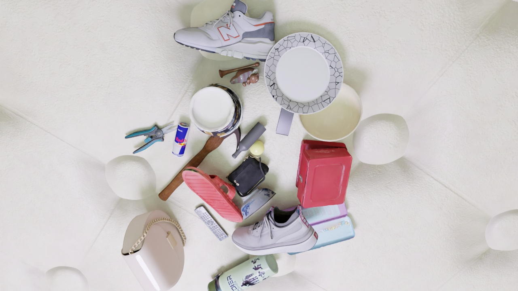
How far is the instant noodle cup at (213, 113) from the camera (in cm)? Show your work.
Edge pixels: (216, 83), (216, 137)
Real size across the line of sight: about 12.8 cm
Apparent size = 137 - 83 = 54 px
Focal length: about 370 px
Depth = focal length * real size / apparent size = 370 * 12.8 / 54 = 87.7 cm
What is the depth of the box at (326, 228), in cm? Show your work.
Edge pixels: (306, 220), (346, 209)
Real size across the line of sight: about 12.3 cm
Apparent size = sqrt((346 - 306)^2 + (220 - 209)^2) = 41 px
Depth = focal length * real size / apparent size = 370 * 12.3 / 41 = 111.0 cm
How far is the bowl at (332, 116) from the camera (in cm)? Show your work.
Edge pixels: (307, 133), (358, 95)
Real size across the line of sight: about 15.5 cm
Apparent size = sqrt((358 - 307)^2 + (133 - 95)^2) = 64 px
Depth = focal length * real size / apparent size = 370 * 15.5 / 64 = 89.6 cm
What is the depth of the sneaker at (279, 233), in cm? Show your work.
Edge pixels: (231, 239), (316, 233)
Real size across the line of sight: about 23.8 cm
Apparent size = sqrt((316 - 231)^2 + (239 - 233)^2) = 85 px
Depth = focal length * real size / apparent size = 370 * 23.8 / 85 = 103.6 cm
